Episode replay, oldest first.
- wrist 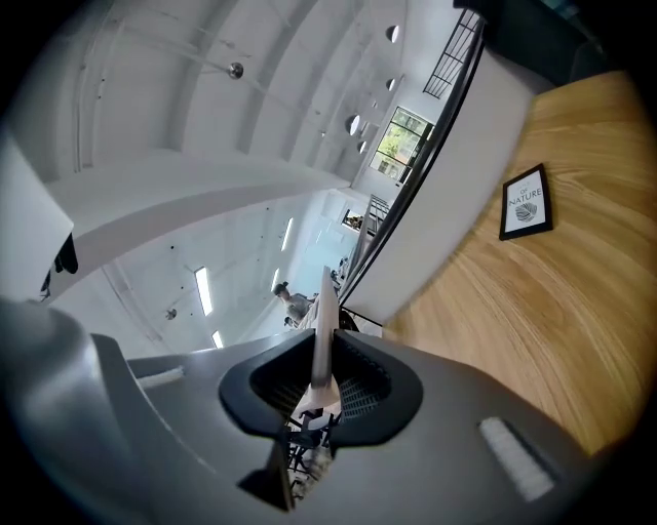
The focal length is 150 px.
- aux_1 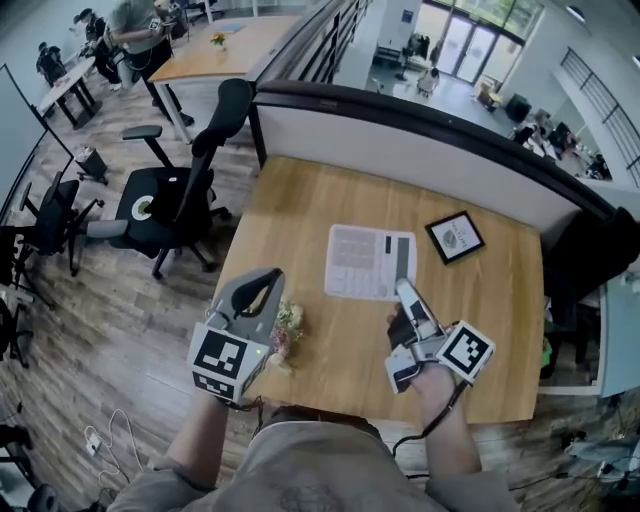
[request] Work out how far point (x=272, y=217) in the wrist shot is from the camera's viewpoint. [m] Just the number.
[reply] 5.3
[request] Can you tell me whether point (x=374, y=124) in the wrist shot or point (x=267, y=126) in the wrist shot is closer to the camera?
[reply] point (x=267, y=126) in the wrist shot
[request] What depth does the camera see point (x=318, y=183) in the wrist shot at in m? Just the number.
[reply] 3.4
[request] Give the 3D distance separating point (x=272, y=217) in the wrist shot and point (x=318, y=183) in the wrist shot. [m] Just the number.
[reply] 2.6
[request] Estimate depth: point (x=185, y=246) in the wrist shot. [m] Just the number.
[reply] 2.4
